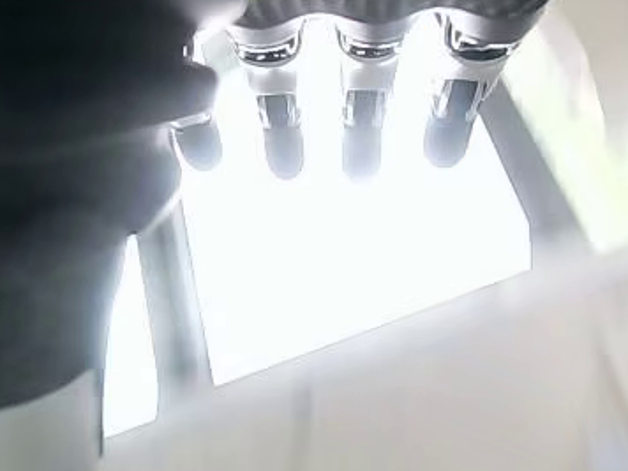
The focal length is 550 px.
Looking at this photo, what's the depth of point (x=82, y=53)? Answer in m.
0.053 m.

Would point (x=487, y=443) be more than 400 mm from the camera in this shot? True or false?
True.

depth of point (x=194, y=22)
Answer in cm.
6.4 cm.

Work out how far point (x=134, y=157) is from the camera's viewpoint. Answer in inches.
2.6 in.

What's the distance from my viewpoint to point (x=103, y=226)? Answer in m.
0.064 m.

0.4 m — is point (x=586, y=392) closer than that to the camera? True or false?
False.

